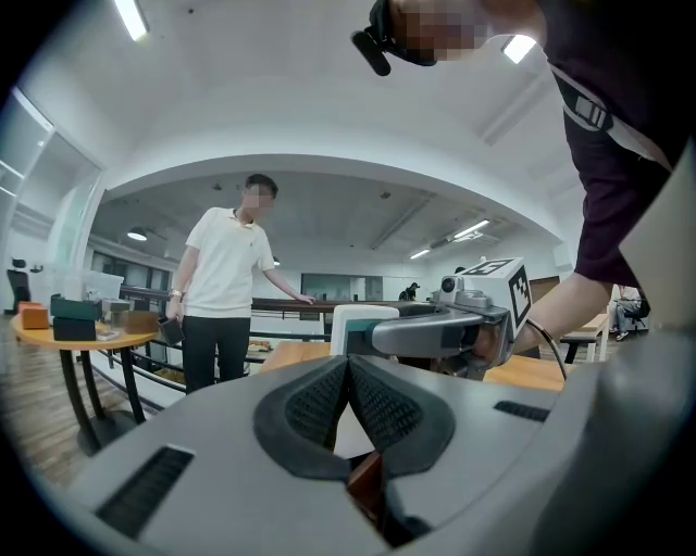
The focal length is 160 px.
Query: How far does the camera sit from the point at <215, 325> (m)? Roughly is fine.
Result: Roughly 0.69 m
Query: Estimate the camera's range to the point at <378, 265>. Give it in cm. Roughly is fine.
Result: Roughly 605 cm
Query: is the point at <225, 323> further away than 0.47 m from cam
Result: Yes
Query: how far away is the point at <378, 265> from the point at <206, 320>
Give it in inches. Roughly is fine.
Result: Roughly 226 in
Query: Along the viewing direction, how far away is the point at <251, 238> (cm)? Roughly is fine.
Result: Roughly 87 cm
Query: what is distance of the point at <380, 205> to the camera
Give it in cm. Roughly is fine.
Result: Roughly 388 cm
